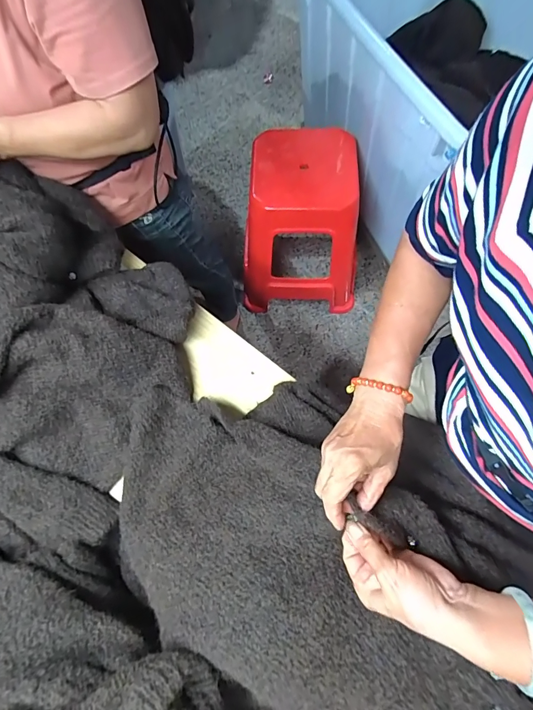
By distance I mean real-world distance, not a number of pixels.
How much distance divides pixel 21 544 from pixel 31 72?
0.614 m

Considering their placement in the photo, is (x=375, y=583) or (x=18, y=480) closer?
(x=375, y=583)

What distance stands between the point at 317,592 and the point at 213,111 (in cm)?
208.6

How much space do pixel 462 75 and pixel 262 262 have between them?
36.49 inches

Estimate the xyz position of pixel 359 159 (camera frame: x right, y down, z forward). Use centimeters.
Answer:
(28.0, -59.2, 113.8)

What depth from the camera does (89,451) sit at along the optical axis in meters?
0.572

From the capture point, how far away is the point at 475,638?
0.301 m

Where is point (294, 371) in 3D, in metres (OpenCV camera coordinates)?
(0.101, 0.059, 1.365)

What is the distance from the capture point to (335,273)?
1278mm

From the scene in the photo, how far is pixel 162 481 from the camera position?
1.762ft

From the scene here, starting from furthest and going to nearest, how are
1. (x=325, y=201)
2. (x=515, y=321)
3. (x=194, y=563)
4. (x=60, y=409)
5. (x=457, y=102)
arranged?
(x=457, y=102) → (x=325, y=201) → (x=60, y=409) → (x=194, y=563) → (x=515, y=321)

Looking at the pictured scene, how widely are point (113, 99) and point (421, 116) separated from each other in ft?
2.276

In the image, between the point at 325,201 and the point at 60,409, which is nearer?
the point at 60,409

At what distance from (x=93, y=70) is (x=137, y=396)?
44.1 cm

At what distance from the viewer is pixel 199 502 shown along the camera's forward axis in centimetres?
49.9

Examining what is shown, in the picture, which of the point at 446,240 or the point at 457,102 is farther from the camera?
the point at 457,102

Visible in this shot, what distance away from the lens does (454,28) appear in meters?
1.235

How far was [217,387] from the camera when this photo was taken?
0.626 metres

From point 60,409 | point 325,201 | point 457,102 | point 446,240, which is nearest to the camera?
point 446,240

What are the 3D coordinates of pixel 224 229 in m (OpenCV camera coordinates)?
(-0.179, -0.531, 1.593)

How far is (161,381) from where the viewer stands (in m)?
0.582

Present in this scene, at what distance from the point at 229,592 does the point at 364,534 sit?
0.505 feet

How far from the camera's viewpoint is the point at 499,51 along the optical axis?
122.7 centimetres
